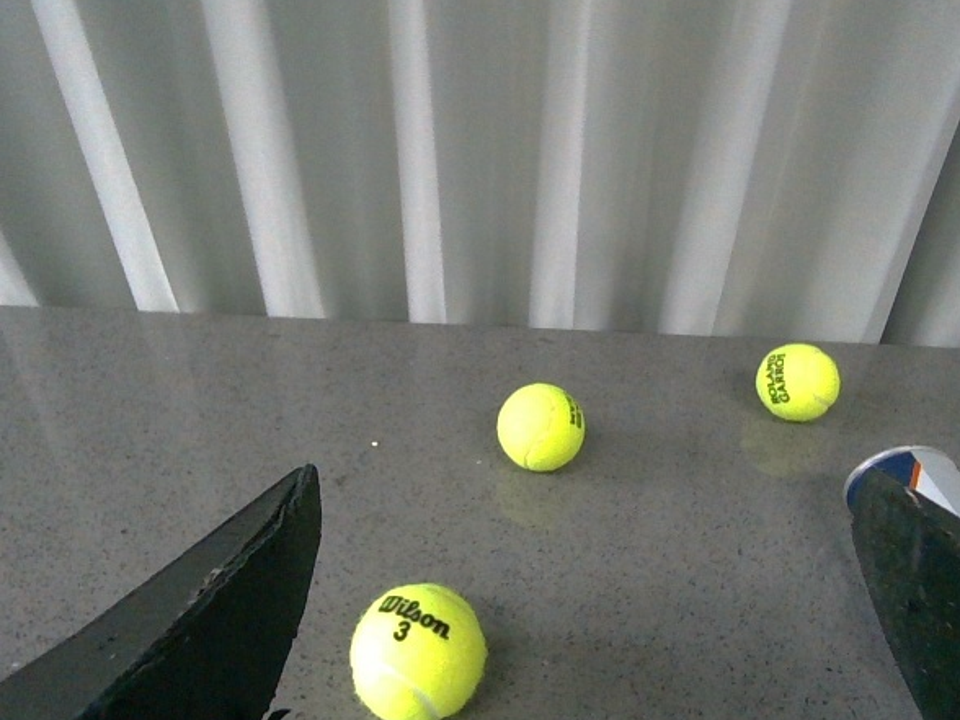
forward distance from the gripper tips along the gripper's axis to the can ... 22.6 cm
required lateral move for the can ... Right
